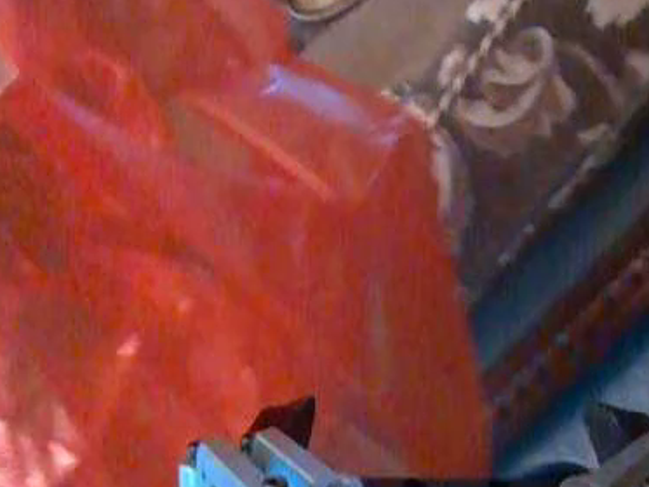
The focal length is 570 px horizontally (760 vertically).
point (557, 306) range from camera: 78.4 centimetres
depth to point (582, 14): 61.5 centimetres
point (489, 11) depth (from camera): 68.0 centimetres
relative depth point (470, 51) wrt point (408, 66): -80.5 centimetres
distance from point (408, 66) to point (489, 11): 82.3 centimetres
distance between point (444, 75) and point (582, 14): 17.5 centimetres
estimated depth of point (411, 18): 152.0 centimetres
